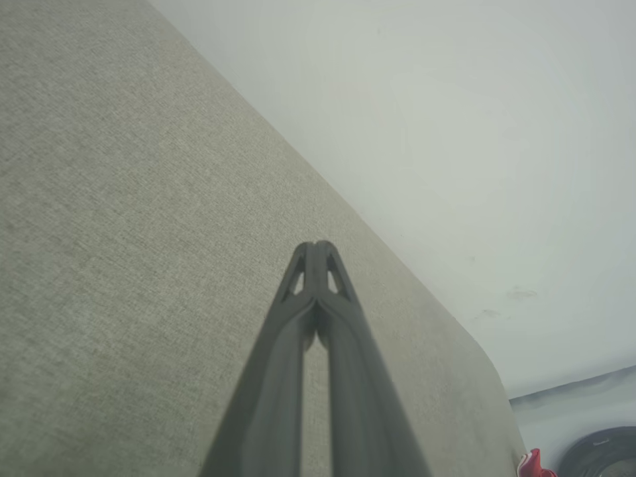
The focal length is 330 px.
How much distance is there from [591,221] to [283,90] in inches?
27.52

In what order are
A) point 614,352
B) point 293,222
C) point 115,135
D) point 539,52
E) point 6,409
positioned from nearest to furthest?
point 6,409 < point 115,135 < point 293,222 < point 539,52 < point 614,352

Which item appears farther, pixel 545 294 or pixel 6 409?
pixel 545 294

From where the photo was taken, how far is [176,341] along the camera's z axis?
181 mm

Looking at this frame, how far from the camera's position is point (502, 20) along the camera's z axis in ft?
1.537

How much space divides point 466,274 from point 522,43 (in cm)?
50.5

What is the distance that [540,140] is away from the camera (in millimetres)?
577

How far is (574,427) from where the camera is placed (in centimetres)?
97.0

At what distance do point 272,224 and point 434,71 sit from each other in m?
0.417

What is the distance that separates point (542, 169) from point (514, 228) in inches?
5.71

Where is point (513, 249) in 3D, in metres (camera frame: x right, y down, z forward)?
(0.450, 0.025, 0.736)

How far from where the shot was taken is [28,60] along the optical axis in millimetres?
194

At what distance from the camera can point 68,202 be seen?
172 mm

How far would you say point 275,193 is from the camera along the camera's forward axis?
1.079ft

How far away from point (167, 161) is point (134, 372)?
147 mm

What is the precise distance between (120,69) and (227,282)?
19.0cm

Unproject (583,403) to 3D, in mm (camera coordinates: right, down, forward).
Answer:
(833, 520, 988)

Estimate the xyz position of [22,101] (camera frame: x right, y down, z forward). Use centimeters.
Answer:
(-16.8, -7.7, 17.9)

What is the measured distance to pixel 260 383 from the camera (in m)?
0.060

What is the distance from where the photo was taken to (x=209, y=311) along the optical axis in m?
0.204

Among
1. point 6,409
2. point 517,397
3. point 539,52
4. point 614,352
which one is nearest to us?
point 6,409

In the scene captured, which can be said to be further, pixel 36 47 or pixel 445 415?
pixel 445 415

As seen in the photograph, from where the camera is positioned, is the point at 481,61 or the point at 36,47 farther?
the point at 481,61
